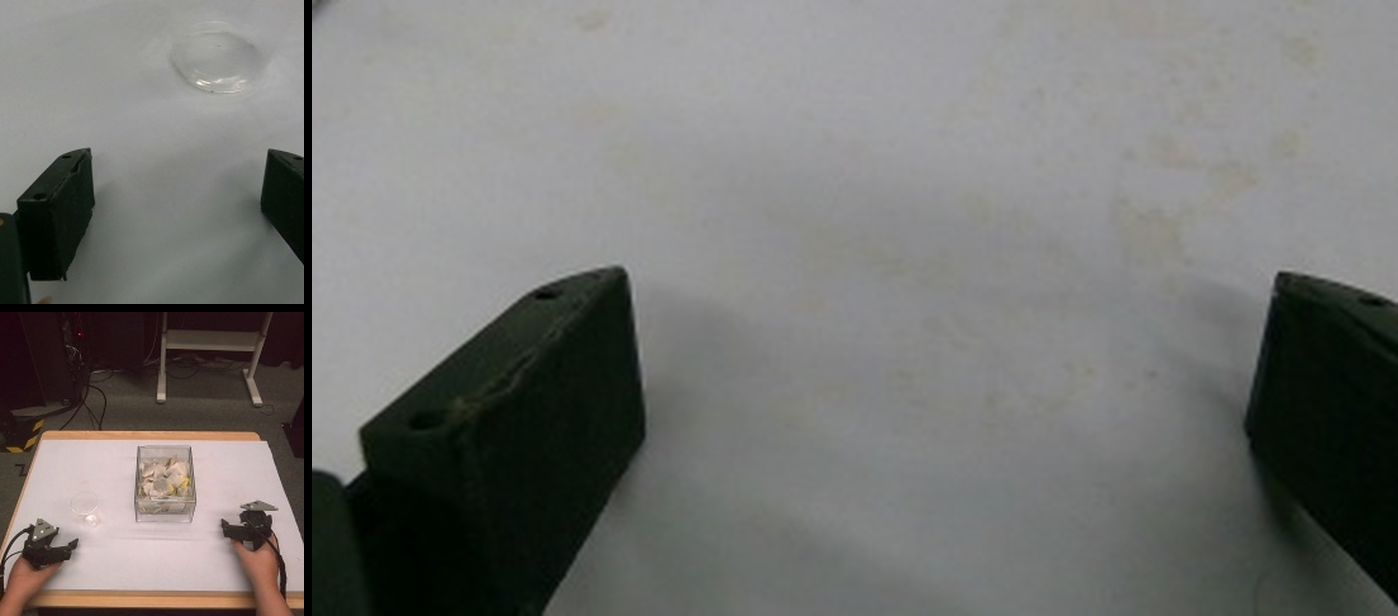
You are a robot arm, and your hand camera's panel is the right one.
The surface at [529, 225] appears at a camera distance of 116 millimetres.
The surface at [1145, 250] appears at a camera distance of 111 millimetres.
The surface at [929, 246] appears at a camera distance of 112 millimetres.
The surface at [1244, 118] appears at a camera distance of 121 millimetres.
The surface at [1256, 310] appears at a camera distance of 107 millimetres.
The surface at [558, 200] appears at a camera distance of 117 millimetres.
